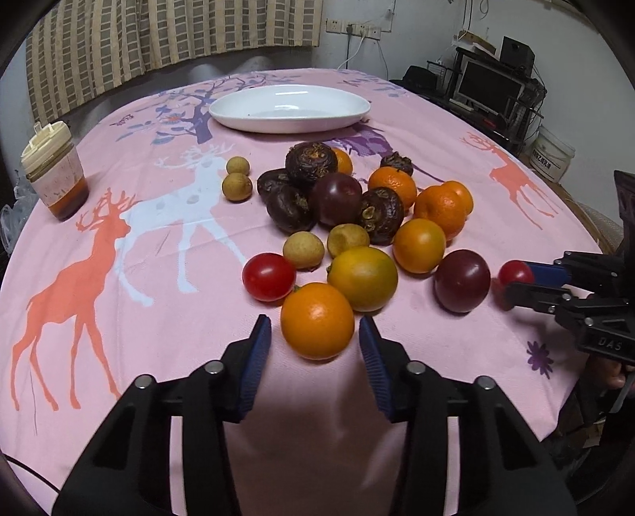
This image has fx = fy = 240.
Which sits in front relative to the camera, the empty white plate near <290, 107> or pixel <186, 219>?
Pixel <186, 219>
Which sits in front relative to the camera, pixel <449, 366> or pixel <284, 60>?
Pixel <449, 366>
Which sits in front relative to the camera, pixel <205, 110> or pixel <282, 350>?
Pixel <282, 350>
Which sits in front relative to the camera, pixel <270, 151> or pixel <453, 288>?
Pixel <453, 288>
how far away is the empty white plate near <290, 107> from pixel <186, 219>
Approximately 31 centimetres
